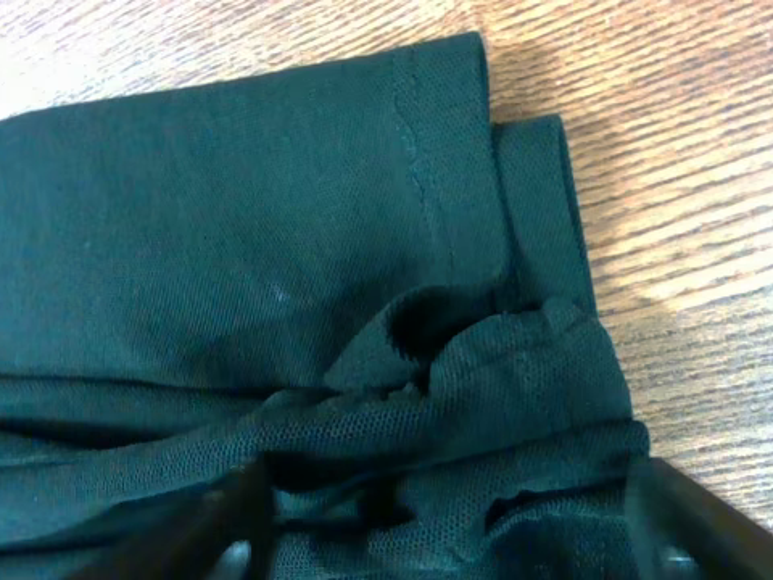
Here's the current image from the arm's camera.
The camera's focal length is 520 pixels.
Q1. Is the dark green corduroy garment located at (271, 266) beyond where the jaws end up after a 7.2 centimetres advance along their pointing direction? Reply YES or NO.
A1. NO

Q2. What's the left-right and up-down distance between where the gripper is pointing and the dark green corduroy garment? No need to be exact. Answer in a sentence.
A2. Depth aside, aligning with the dark green corduroy garment needs a move of 5 centimetres to the left and 2 centimetres up.

